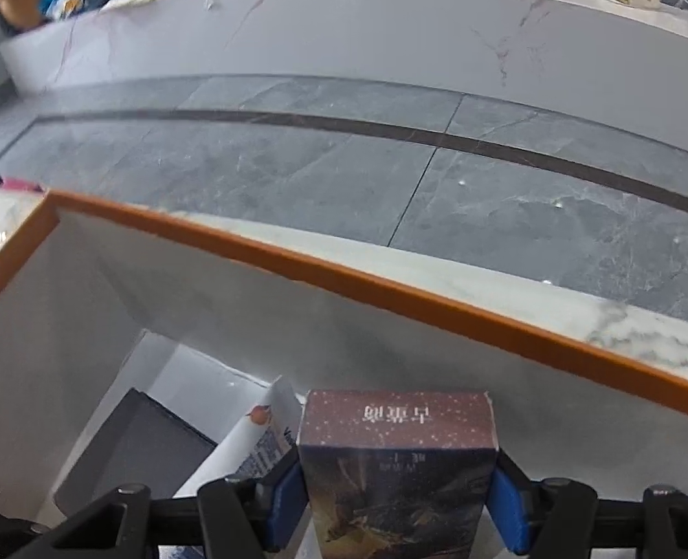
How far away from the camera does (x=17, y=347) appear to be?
18.8 centimetres

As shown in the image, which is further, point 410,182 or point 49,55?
point 49,55

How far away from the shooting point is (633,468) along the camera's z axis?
0.440 feet

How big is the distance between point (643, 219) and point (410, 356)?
902mm

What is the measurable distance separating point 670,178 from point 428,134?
566mm

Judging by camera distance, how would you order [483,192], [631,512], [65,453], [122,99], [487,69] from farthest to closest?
[122,99], [487,69], [483,192], [65,453], [631,512]

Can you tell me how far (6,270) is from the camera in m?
0.18

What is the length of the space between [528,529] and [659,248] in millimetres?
899

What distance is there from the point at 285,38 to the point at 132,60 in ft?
2.06

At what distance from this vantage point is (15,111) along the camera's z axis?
5.617 feet

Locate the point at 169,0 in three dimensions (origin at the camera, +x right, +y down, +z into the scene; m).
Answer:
(-0.538, -0.846, 1.216)

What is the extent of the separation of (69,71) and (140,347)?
1.88 metres

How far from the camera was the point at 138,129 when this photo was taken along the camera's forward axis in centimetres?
127.6

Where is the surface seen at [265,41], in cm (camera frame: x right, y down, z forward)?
(-23.5, -67.4, 124.3)

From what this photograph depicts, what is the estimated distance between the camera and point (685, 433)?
107 millimetres

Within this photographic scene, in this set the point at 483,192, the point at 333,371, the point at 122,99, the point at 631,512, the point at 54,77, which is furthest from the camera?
the point at 54,77

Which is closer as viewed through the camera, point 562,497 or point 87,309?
point 562,497

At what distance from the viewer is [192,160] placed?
111.5 cm

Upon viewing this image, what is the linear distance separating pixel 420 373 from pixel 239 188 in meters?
0.93

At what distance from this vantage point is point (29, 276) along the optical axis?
18.8 centimetres

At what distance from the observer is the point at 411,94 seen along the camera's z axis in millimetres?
1170

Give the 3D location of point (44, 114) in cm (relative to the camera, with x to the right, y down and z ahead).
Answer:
(-118.5, -68.4, 156.7)

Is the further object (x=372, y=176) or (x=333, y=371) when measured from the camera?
(x=372, y=176)
